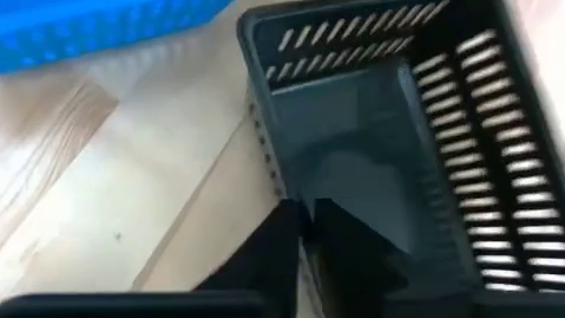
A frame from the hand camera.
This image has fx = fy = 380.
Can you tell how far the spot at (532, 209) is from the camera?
Roughly 16.0 cm
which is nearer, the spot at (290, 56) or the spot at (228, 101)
The spot at (290, 56)
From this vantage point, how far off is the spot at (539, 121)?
Roughly 14.7 cm
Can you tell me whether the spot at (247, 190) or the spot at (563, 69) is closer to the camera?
The spot at (247, 190)
